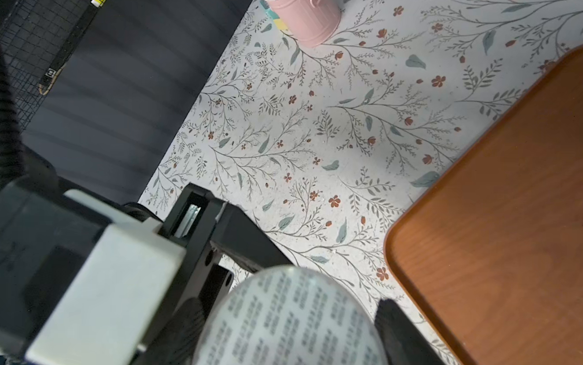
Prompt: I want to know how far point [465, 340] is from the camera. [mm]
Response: approximately 293 mm

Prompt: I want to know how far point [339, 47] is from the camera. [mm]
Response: approximately 484 mm

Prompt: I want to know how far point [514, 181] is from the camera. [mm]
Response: approximately 297 mm

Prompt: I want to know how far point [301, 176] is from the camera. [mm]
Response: approximately 459 mm

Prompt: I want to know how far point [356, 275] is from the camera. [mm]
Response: approximately 372 mm

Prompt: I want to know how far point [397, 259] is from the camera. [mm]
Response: approximately 345 mm

